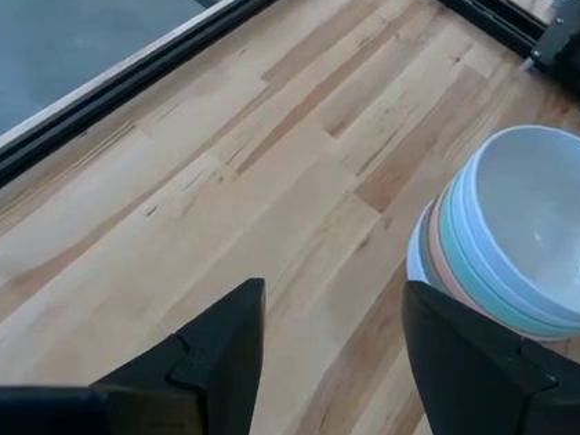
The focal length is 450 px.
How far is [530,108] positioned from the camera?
0.603m

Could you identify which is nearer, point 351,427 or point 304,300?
point 351,427

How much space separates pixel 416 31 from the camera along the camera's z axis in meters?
0.626

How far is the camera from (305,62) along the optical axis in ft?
1.802

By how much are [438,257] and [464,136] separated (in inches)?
10.97

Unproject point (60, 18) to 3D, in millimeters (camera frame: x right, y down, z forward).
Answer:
(-840, -727, 1654)

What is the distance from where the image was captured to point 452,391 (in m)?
0.080

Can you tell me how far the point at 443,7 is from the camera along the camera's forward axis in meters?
0.668

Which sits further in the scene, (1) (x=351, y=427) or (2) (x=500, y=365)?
(1) (x=351, y=427)

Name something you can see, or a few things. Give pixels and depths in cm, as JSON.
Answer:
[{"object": "white top bowl", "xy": [562, 228], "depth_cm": 34.6}]

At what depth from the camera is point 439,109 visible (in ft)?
1.842

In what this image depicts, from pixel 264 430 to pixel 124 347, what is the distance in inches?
5.08

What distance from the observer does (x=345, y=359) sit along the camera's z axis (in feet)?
1.274

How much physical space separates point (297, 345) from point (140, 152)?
23.9 cm

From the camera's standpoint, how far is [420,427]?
0.374 metres

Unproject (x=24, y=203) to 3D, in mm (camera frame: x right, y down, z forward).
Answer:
(-232, -12, 394)

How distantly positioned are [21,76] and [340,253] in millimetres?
1508
